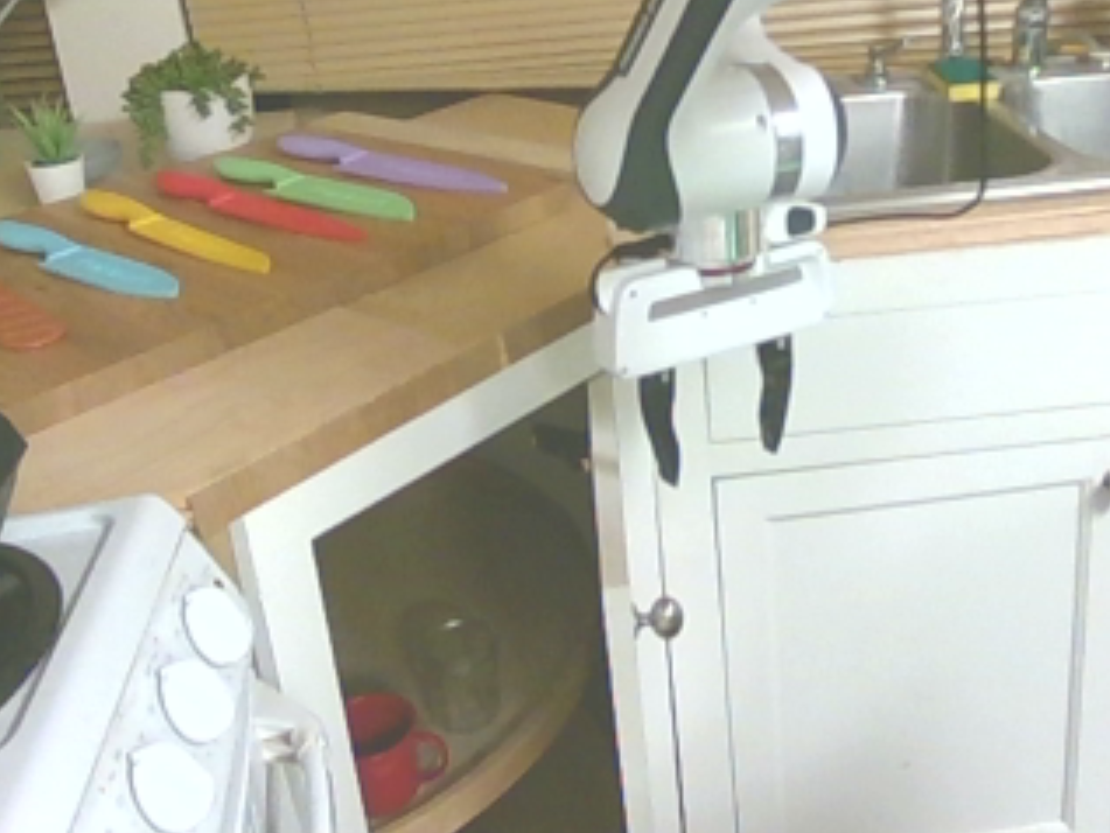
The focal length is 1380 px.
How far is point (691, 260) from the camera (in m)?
0.996
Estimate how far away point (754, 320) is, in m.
1.047
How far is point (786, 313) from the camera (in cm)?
106.2
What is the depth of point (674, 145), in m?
0.844
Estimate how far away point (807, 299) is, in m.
1.070
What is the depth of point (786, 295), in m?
1.059
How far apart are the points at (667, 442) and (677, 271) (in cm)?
13.7
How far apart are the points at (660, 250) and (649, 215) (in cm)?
14.0
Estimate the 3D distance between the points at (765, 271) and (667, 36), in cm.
29.5
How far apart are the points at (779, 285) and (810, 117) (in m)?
0.198
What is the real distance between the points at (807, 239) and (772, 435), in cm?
16.1
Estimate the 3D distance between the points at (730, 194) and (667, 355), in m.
0.173
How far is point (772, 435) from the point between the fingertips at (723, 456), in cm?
4.3
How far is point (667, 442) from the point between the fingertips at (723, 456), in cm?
6.1
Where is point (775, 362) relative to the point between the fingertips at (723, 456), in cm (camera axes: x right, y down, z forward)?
4.0, -7.4, -0.7
